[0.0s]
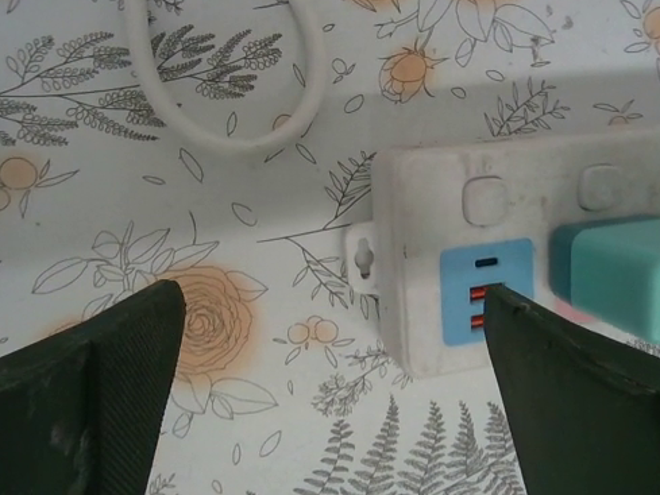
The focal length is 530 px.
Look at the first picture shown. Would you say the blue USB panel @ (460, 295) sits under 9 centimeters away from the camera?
no
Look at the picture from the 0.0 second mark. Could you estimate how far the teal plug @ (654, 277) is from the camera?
roughly 13.8 centimeters
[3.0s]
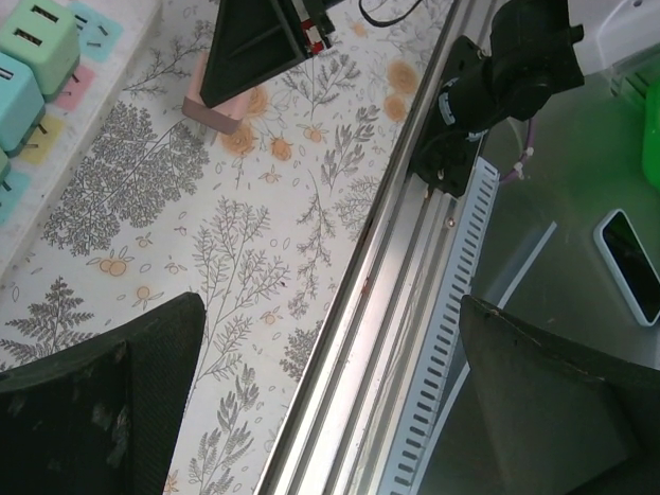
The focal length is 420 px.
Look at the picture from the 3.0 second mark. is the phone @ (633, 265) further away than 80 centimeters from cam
no
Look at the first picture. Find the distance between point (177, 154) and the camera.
roughly 17.9 centimeters
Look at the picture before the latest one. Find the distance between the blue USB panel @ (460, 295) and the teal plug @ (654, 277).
roughly 5.7 centimeters
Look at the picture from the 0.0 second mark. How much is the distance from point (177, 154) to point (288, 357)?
roughly 8.5 centimeters
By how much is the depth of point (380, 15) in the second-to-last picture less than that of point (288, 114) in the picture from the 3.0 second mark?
19.2 centimeters
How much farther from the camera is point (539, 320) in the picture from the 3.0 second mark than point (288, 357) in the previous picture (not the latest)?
27.1 centimeters
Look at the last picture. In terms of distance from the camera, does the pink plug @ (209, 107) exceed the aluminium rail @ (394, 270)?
no
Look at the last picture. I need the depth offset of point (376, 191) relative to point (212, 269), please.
roughly 8.5 centimeters
